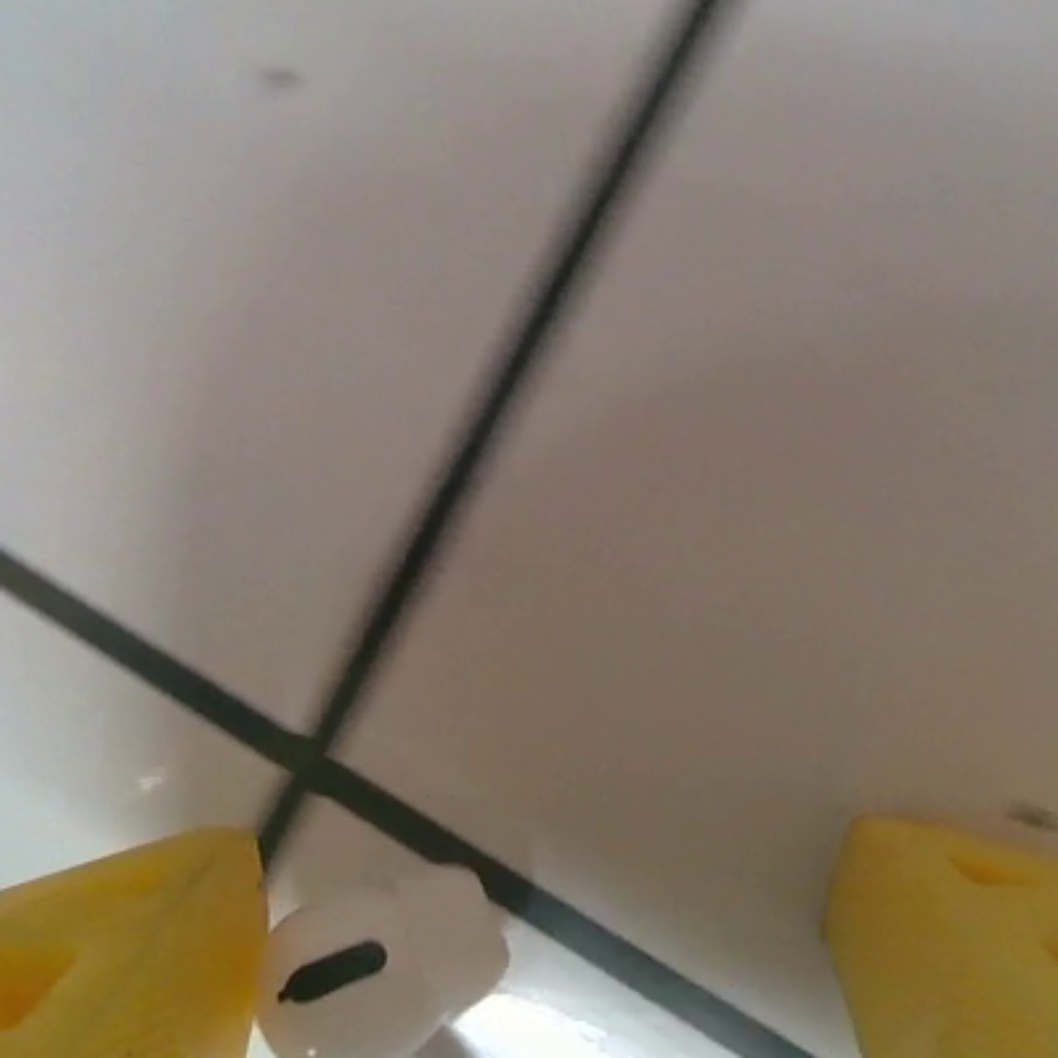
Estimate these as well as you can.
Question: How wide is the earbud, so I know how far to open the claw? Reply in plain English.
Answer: Width-wise, the earbud comes in at 1.5 cm.

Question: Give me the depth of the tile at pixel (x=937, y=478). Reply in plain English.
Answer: The tile at pixel (x=937, y=478) sits 8.8 cm from the camera.

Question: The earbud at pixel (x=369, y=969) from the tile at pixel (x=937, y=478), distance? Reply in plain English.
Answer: The direct distance between the earbud at pixel (x=369, y=969) and the tile at pixel (x=937, y=478) works out to 6.5 cm.

